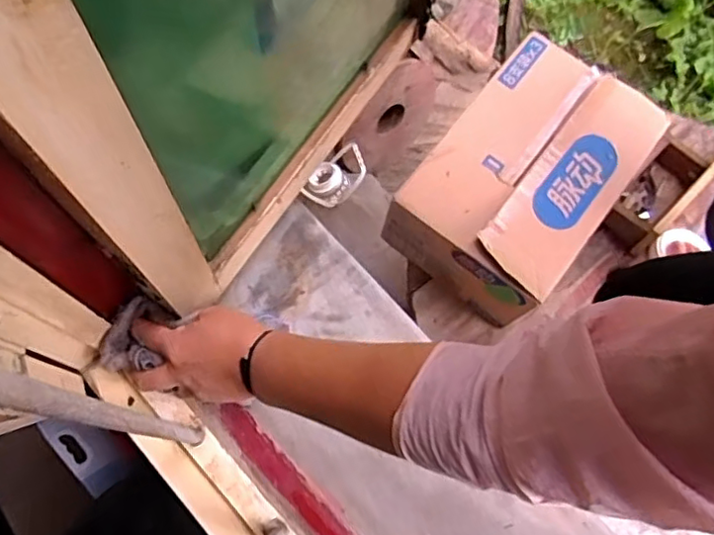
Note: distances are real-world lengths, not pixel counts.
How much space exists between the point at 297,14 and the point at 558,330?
0.887 m

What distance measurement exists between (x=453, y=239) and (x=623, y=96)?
400 millimetres

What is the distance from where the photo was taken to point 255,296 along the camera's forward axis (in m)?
0.651

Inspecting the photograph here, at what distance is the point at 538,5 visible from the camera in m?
1.983

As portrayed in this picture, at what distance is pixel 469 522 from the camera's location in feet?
2.003

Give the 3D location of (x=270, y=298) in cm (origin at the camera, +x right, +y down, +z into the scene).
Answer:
(-9.3, 3.3, 65.3)

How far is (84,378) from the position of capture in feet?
1.877

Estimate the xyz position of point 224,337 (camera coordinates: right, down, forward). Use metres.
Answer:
(-0.108, 0.058, 0.496)

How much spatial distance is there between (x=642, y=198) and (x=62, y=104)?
1.127 metres

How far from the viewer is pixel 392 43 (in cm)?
65.3

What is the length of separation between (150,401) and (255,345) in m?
0.143

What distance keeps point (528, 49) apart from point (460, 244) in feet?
1.241

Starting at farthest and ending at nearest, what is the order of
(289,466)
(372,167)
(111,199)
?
(372,167), (289,466), (111,199)

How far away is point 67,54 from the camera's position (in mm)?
243

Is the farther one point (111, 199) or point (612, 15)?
point (612, 15)

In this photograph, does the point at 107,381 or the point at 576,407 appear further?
the point at 107,381

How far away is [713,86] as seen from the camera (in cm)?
205.5

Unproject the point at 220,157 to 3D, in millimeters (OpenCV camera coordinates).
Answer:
(-237, -190, 1040)

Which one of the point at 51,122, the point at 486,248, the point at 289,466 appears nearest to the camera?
the point at 51,122

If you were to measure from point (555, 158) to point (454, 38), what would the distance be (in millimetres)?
536

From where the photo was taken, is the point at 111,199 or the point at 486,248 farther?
the point at 486,248

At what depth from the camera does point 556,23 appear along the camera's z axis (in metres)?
2.035

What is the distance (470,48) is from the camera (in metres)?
1.446
